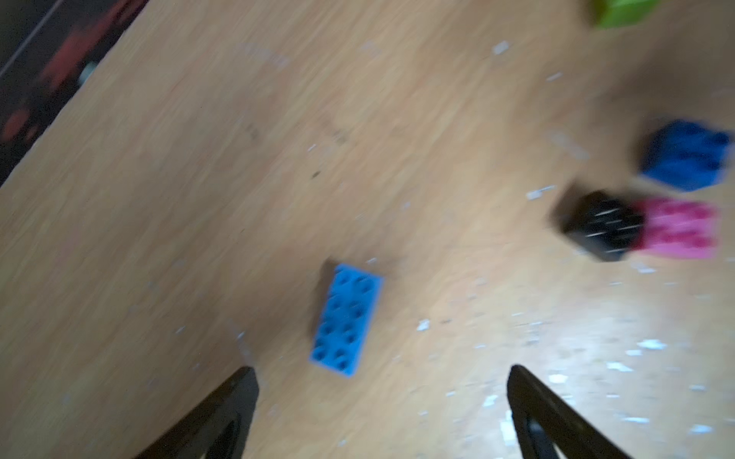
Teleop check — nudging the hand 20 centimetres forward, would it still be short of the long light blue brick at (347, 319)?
No.

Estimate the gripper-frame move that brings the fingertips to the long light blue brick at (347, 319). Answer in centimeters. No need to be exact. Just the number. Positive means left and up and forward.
(2, -4, 6)

